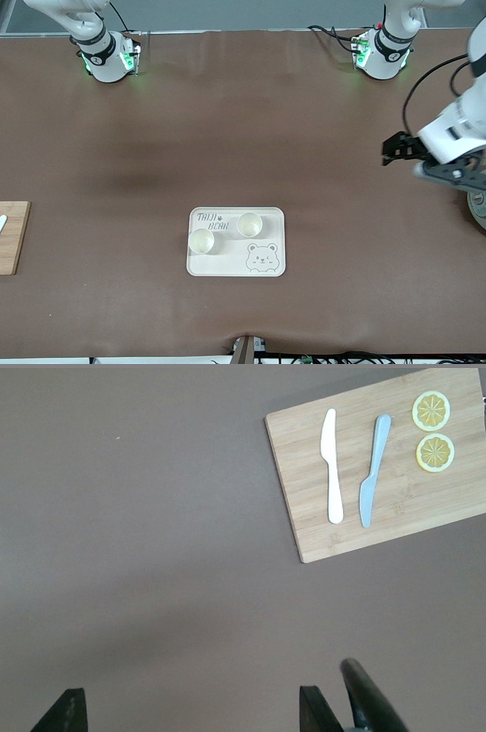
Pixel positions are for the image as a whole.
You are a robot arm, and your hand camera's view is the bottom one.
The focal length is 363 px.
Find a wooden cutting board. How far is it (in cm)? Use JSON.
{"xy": [401, 522], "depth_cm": 56.6}
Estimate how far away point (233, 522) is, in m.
0.58
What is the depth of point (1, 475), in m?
0.56
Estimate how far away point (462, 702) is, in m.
0.62
